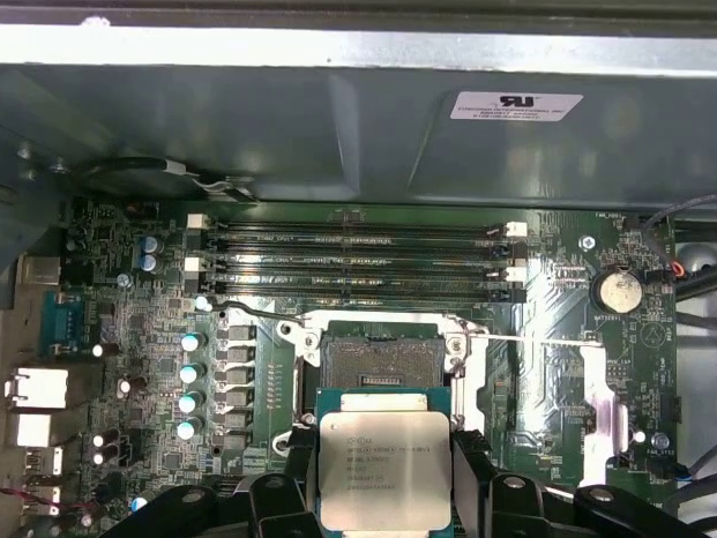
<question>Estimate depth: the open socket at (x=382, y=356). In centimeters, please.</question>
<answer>around 21.9 centimeters</answer>
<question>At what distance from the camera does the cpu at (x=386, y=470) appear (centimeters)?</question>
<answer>around 14.3 centimeters</answer>
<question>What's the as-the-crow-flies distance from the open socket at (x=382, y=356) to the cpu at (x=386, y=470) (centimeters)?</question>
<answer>around 7.9 centimeters</answer>
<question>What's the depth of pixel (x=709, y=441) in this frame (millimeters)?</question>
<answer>around 231 millimeters</answer>
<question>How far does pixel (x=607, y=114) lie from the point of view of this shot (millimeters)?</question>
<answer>around 121 millimeters</answer>
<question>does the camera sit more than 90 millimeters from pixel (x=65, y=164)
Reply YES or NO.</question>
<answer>YES</answer>
